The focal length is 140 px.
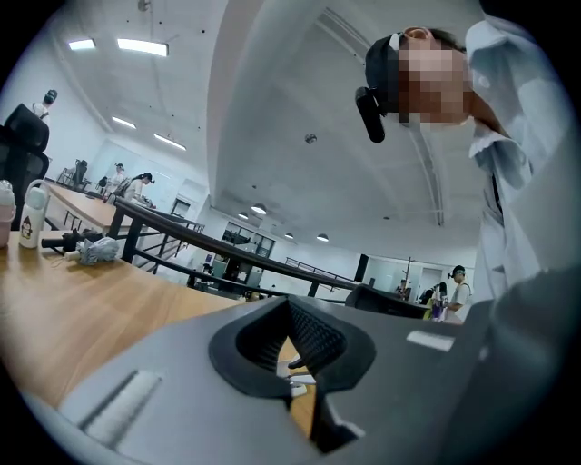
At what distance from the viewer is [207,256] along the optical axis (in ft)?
21.181

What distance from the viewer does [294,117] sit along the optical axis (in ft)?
7.724

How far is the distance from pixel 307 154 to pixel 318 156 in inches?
11.22

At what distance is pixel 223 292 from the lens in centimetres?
621.0

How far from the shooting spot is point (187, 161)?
4.470 m

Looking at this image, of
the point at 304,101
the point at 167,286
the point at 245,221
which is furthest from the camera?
the point at 245,221

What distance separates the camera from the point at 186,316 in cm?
36.1

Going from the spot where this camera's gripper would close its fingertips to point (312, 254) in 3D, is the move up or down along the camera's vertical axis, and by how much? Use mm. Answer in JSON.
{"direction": "down", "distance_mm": 1343}

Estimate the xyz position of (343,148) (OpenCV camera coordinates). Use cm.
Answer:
(127.4, -173.0, 267.9)

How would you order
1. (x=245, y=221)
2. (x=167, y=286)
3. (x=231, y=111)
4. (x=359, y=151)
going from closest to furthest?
(x=167, y=286)
(x=231, y=111)
(x=359, y=151)
(x=245, y=221)

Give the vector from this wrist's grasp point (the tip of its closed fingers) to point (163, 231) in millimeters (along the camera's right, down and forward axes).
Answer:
(-712, -24, 522)

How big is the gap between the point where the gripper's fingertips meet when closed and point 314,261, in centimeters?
658.2

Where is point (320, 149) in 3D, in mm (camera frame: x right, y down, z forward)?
(812, -1806, 2923)

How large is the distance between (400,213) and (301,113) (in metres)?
4.357

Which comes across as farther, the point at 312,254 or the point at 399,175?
the point at 312,254

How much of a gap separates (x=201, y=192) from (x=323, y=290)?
20.639 ft

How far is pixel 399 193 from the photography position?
10.310 feet

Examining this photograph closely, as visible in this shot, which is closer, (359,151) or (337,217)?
(359,151)

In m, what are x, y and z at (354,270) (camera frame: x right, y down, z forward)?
(2.926, 1.901, 5.369)

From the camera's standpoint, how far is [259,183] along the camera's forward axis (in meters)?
5.282

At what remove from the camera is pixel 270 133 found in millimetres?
2928

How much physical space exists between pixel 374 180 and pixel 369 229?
9.328ft

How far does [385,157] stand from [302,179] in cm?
244.2

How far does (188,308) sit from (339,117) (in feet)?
10.365

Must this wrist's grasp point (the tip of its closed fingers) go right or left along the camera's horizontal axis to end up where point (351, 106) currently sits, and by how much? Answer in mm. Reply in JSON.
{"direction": "right", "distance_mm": 1109}

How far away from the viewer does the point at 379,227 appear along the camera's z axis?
5.006 m

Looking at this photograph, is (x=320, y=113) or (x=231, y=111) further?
(x=320, y=113)
